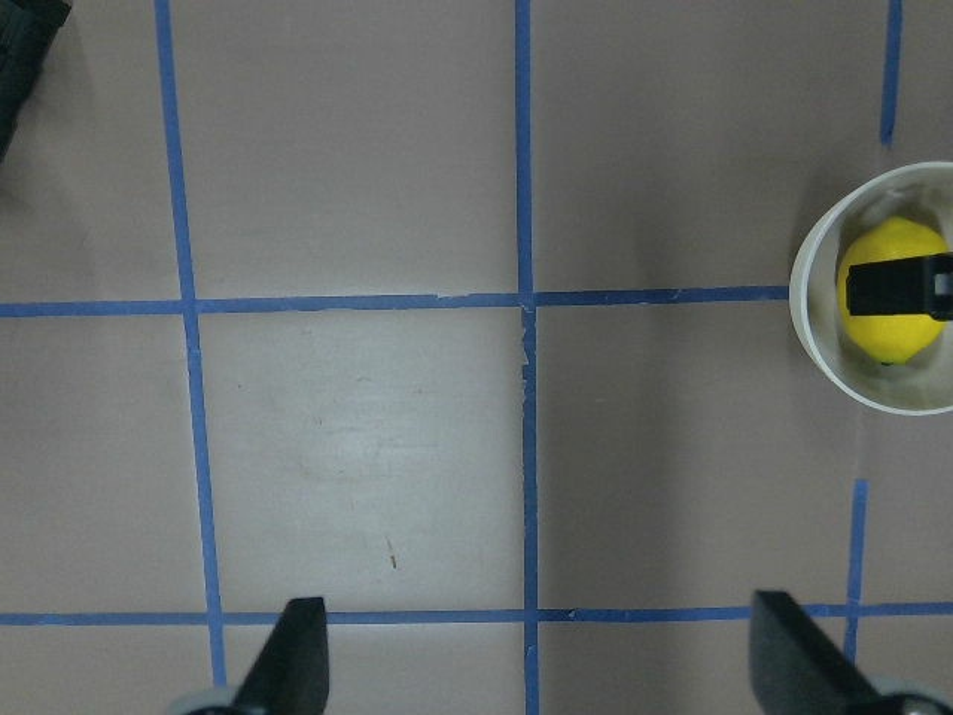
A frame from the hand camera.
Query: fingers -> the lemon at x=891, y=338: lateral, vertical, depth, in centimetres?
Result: right by 24.2, then up by 4.0, then forward by 28.0
